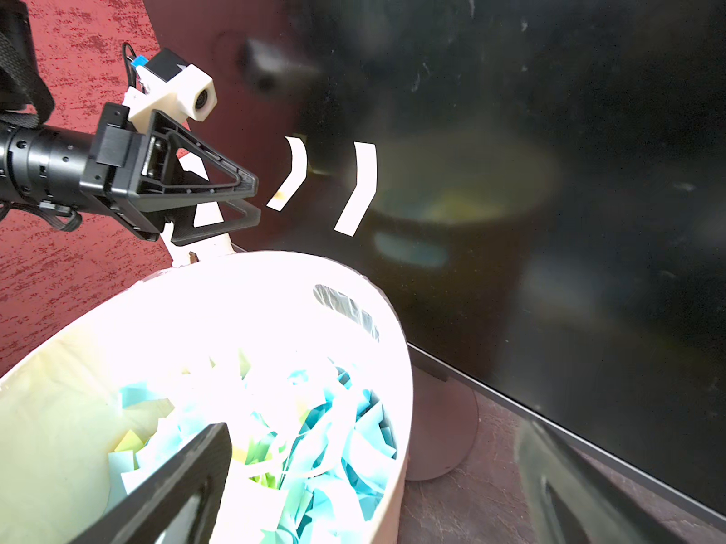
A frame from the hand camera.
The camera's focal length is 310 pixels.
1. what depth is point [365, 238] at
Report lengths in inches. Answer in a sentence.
Measured from the camera, point [365, 238] is 11.7 in away.
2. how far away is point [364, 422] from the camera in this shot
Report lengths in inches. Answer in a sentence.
Relative to the camera, point [364, 422] sits at a depth of 10.4 in.
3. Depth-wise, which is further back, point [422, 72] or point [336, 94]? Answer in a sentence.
Measured from the camera, the farther of point [422, 72] and point [336, 94] is point [336, 94].
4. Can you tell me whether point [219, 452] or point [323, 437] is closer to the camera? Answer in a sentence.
Between point [219, 452] and point [323, 437], the one closer to the camera is point [219, 452].
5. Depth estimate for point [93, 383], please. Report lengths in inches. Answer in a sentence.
The z-distance from the camera to point [93, 383] is 9.9 in.
